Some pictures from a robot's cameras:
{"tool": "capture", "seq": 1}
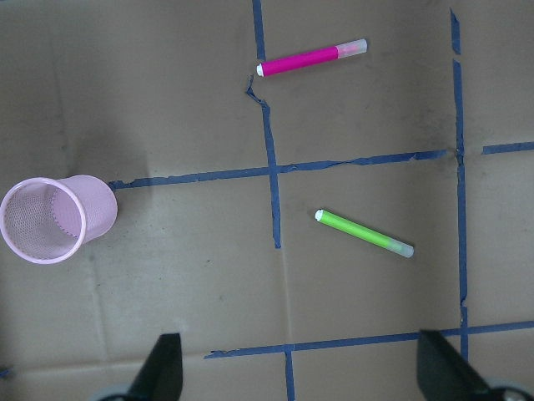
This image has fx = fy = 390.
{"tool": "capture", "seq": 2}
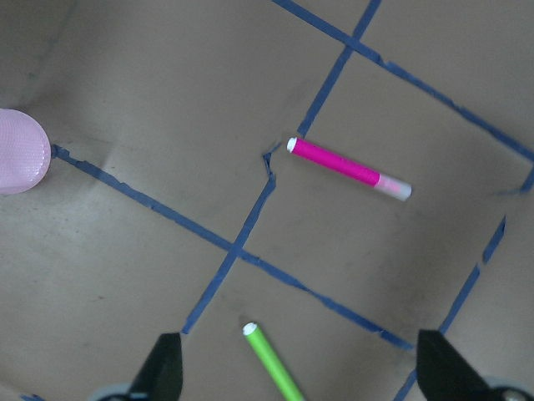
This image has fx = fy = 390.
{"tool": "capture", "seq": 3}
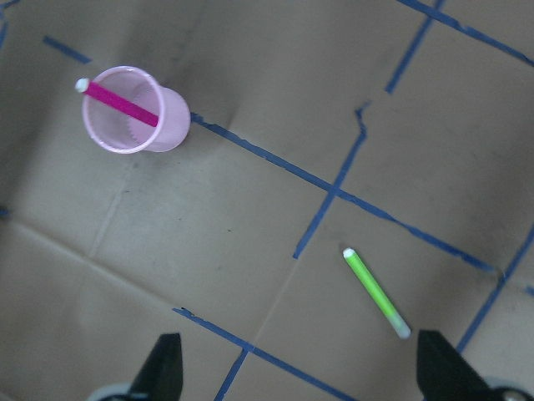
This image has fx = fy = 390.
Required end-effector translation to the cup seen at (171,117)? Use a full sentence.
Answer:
The end effector reaches the cup seen at (171,117) with its fingertips after moving 12.6 centimetres left, 12.7 centimetres up and 30.2 centimetres forward.
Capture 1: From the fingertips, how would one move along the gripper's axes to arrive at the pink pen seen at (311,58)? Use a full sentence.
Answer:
The gripper-frame move from the fingertips to the pink pen seen at (311,58) is 3.8 centimetres right, 20.0 centimetres up and 32.1 centimetres forward.
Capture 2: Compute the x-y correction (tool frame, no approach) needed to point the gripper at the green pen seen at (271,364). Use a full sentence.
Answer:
To center the green pen seen at (271,364) on the tool axis, the gripper moves 1.0 centimetres left and 12.7 centimetres down.
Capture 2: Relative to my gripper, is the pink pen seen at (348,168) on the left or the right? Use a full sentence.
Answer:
Relative to the end effector, the pink pen seen at (348,168) falls on the right.
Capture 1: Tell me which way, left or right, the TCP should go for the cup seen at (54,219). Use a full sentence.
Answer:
To bring the tool in line with the cup seen at (54,219), nudge it left.
